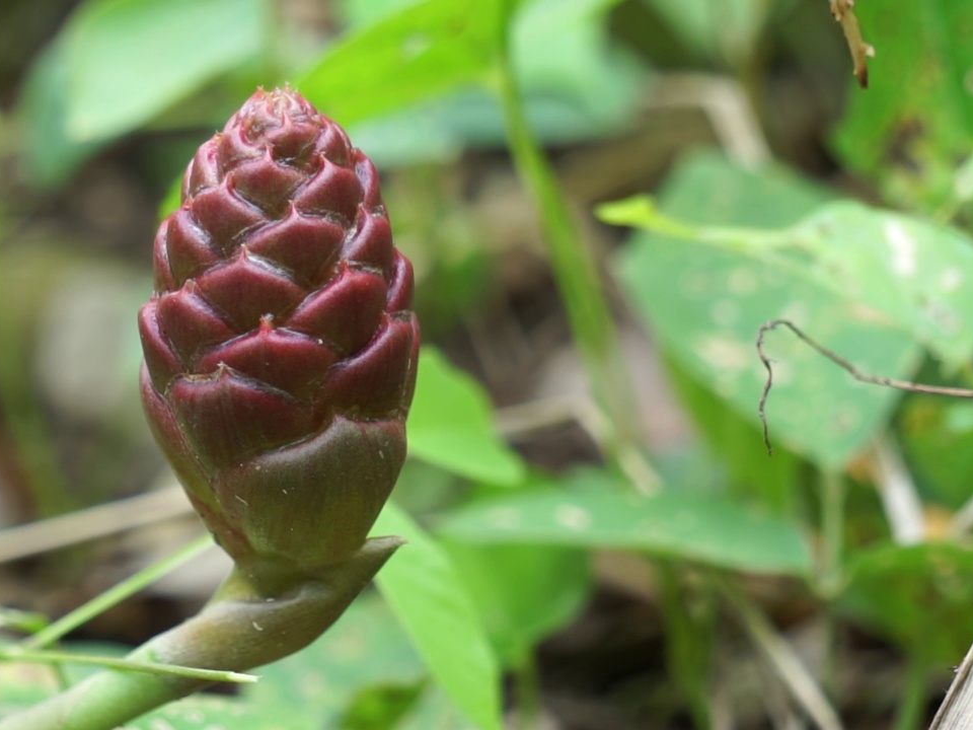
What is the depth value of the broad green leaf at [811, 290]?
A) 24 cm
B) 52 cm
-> B
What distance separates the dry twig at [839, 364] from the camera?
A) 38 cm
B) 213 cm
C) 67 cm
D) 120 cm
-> A
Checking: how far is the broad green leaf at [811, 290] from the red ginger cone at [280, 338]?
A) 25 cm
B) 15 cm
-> A
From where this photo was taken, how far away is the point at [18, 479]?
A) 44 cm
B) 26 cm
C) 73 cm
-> C
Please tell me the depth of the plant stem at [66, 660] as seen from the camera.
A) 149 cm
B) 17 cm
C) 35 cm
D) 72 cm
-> C
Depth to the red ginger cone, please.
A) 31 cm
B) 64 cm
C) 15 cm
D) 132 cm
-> A
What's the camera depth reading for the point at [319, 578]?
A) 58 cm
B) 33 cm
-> B
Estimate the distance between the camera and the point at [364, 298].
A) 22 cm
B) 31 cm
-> B
